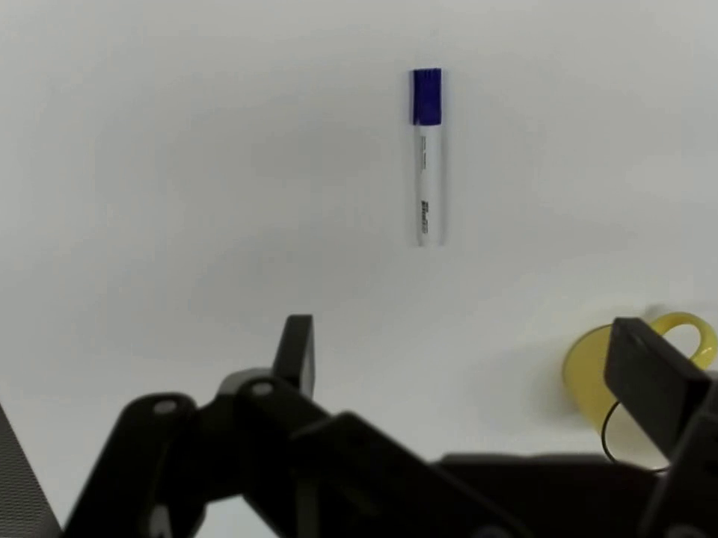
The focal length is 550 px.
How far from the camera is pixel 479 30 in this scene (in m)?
0.373

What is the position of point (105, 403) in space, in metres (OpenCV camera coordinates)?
(-0.216, 0.115, 0.468)

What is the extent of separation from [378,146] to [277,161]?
7.4cm

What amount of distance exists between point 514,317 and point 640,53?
219 millimetres

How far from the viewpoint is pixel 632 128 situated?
40.8 centimetres

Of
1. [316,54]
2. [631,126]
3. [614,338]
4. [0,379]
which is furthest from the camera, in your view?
[0,379]

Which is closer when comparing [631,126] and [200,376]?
[631,126]

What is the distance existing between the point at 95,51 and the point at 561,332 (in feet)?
1.363

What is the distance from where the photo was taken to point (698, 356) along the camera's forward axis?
0.410 meters

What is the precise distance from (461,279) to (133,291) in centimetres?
26.1

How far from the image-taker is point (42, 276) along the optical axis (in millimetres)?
418

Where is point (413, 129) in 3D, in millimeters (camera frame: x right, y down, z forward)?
(40, -101, 397)

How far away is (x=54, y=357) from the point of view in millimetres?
446

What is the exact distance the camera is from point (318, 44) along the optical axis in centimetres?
36.9

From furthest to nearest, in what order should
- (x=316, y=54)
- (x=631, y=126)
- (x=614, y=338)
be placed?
(x=631, y=126), (x=316, y=54), (x=614, y=338)

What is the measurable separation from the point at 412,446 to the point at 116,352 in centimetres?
27.5

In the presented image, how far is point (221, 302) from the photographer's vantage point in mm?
439

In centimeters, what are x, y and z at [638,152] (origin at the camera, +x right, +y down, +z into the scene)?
(21.1, -8.9, 41.5)

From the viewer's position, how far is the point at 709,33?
1.262ft

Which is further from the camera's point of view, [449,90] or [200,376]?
[200,376]

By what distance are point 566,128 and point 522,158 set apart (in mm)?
38

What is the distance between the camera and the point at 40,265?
1.358ft

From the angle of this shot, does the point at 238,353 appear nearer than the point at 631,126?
No
